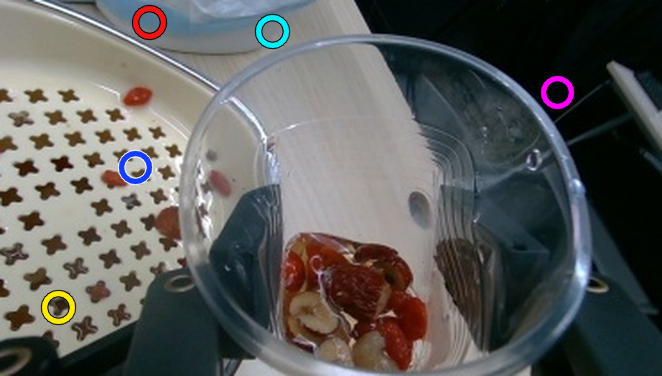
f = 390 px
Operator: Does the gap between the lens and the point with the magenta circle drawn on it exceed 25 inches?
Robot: yes
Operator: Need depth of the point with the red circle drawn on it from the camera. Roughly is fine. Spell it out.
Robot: twelve inches
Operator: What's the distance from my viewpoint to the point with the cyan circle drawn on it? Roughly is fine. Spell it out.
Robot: fifteen inches
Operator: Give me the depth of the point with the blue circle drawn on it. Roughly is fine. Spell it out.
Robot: six inches
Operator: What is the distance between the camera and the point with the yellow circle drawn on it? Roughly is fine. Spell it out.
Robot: five inches
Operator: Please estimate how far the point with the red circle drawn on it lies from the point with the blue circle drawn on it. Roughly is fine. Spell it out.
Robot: seven inches
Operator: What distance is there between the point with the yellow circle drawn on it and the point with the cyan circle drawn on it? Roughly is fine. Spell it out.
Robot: thirteen inches
